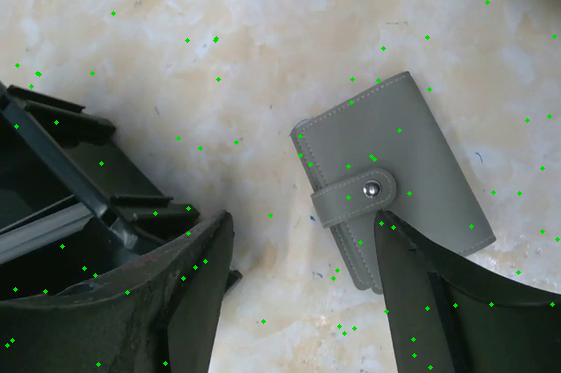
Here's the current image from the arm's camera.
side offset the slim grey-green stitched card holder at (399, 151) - Right: 5.0 centimeters
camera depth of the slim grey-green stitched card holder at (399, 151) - 20.5 centimeters
